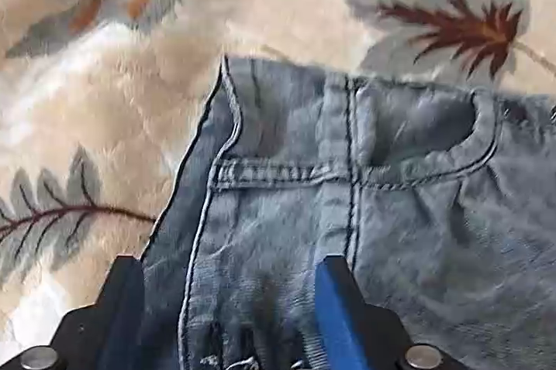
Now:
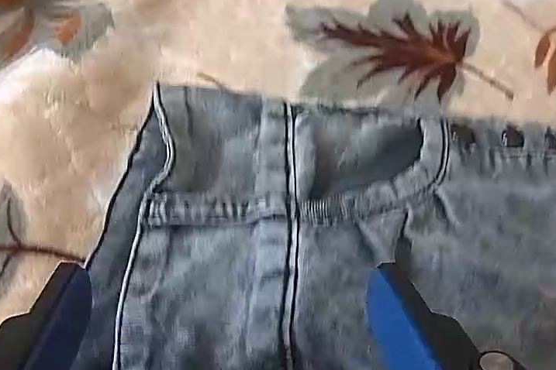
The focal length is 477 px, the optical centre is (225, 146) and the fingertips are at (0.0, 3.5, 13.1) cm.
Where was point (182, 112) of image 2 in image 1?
[249, 83]
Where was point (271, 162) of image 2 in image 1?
[334, 130]
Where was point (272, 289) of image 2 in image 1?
[335, 245]
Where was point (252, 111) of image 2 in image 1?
[315, 83]
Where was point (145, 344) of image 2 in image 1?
[213, 295]
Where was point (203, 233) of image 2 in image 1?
[270, 195]
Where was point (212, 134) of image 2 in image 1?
[277, 104]
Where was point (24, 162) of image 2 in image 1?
[98, 129]
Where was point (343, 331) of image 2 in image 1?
[400, 287]
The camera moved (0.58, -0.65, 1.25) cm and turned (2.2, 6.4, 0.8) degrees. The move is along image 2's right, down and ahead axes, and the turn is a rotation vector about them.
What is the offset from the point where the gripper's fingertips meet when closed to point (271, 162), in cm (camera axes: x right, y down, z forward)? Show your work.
Same point in image 1: (334, 130)
Lens distortion: small
With the camera's turn undone = (334, 130) rotated by (-2.2, -6.4, -0.8) degrees = (279, 147)
Disparity in y = 147 - 162 = -15 px
Pixels from centre = 147 - 146 = 1 px
Depth = (focal length * move down - pixels from centre * move ahead) / disparity = (477 * (-0.65) - 1 * 1.25) / (-15) = (-310.05 - 1.25) / (-15) = -311.3 / (-15) = 20.8 cm
Right of the camera = (x - centre x) * depth / focal length = (271 - 225) * 20.8 / 477 = 2.0 cm
Down from the camera = (y - centre y) * depth / focal length = (162 - 146) * 20.8 / 477 = 0.7 cm
From the fingertips = (right, down, depth) - fingertips = (2.0, 0.7, 20.8) - (0.0, 3.5, 13.1) = (2.0, -2.8, 7.7) cm
Would the fingertips close on that exact spot? no
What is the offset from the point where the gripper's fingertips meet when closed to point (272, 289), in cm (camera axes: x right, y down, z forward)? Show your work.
Same point in image 1: (335, 245)
Lens distortion: small
With the camera's turn undone = (335, 245) rotated by (-2.2, -6.4, -0.8) degrees = (282, 261)
Disparity in y = 261 - 289 = -28 px
Pixels from centre = 261 - 146 = 115 px
Depth = (focal length * move down - pixels from centre * move ahead) / disparity = (477 * (-0.65) - 115 * 1.25) / (-28) = (-310.05 - 143.75) / (-28) = -453.8 / (-28) = 16.2 cm
Right of the camera = (x - centre x) * depth / focal length = (272 - 225) * 16.2 / 477 = 1.6 cm
Down from the camera = (y - centre y) * depth / focal length = (289 - 146) * 16.2 / 477 = 4.9 cm
From the fingertips = (right, down, depth) - fingertips = (1.6, 4.9, 16.2) - (0.0, 3.5, 13.1) = (1.6, 1.4, 3.1) cm
Would the fingertips close on that exact spot? no
